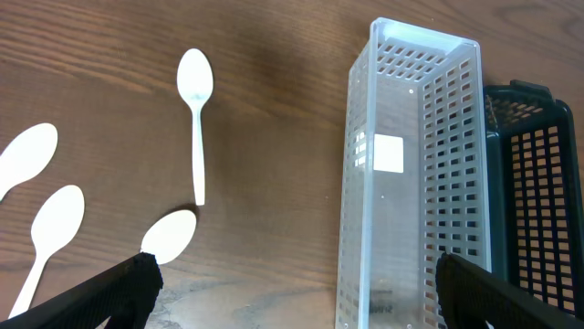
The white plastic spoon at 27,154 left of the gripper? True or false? true
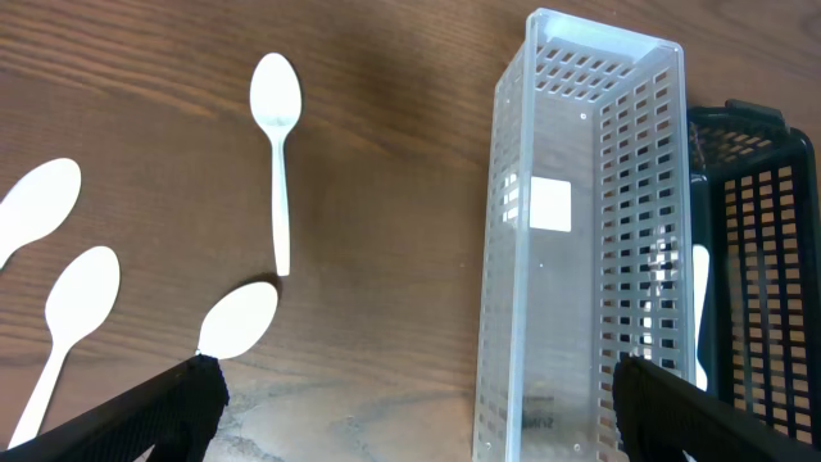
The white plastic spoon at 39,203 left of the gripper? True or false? true
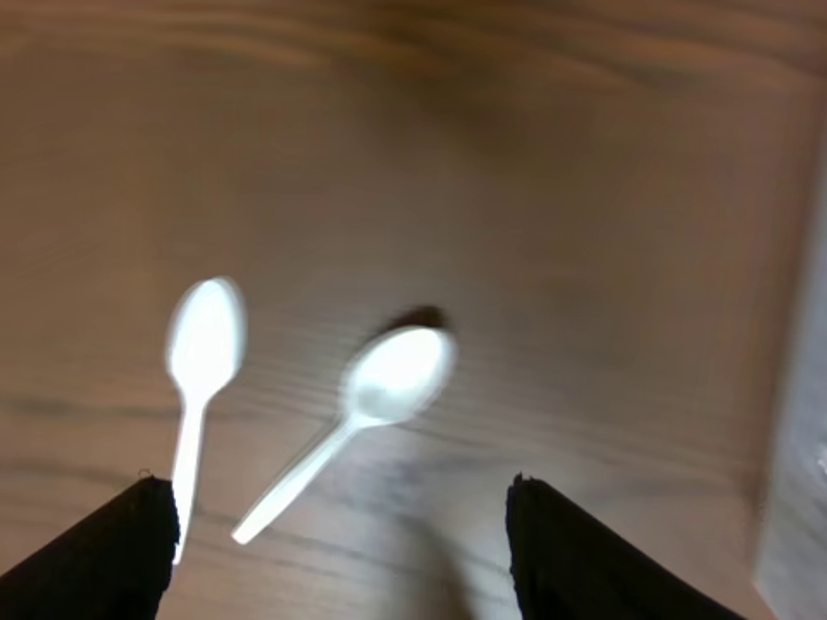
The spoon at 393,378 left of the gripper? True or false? false
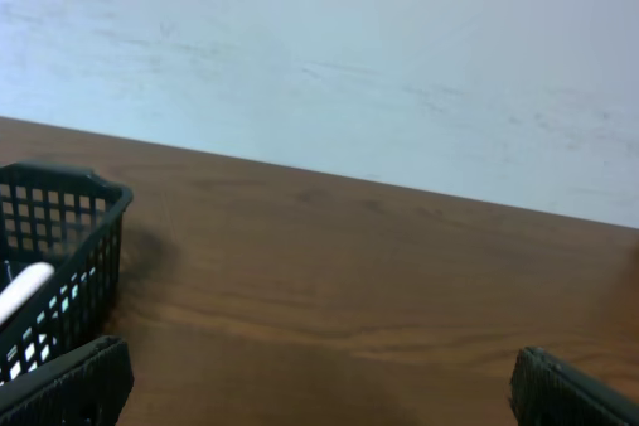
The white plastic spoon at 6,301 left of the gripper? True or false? true
